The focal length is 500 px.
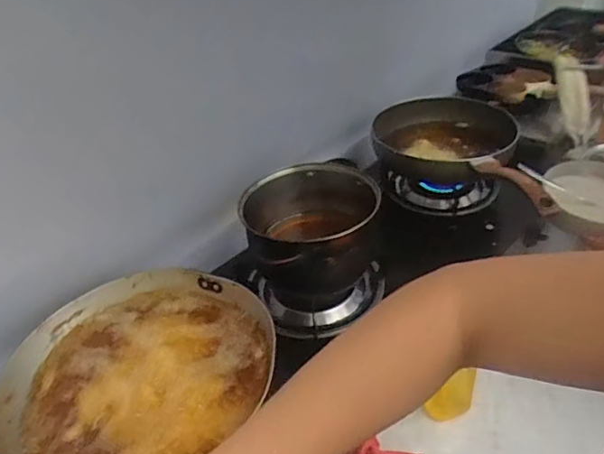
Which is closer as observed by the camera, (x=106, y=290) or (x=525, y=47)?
(x=106, y=290)

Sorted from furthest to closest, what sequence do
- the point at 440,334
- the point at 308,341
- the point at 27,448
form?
the point at 308,341 → the point at 27,448 → the point at 440,334

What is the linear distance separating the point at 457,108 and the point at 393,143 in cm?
15.3

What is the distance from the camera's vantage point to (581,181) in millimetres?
854

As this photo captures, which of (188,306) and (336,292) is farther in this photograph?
(336,292)

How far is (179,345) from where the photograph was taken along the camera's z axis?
2.039 ft

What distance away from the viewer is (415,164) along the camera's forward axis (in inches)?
36.25

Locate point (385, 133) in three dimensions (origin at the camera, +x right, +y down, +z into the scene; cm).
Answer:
(18.5, -20.7, 110.7)

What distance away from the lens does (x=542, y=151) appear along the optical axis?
1098mm

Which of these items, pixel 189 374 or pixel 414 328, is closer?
pixel 414 328

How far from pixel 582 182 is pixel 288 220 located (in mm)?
510

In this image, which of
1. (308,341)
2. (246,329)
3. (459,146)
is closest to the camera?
(246,329)

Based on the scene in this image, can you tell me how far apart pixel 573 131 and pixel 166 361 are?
0.726m

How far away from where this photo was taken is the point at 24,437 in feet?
1.814

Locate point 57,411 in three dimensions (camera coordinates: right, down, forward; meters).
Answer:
(-0.275, 0.207, 0.575)

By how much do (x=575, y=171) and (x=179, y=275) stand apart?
0.666m

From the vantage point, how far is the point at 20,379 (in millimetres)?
599

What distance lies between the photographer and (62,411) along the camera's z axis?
57.3cm

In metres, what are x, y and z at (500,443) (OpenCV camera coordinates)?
(0.270, 0.294, 0.682)

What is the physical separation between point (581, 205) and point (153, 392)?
0.703 metres

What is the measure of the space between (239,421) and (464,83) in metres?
0.960

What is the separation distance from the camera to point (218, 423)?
53.9cm

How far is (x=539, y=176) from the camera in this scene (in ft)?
2.684
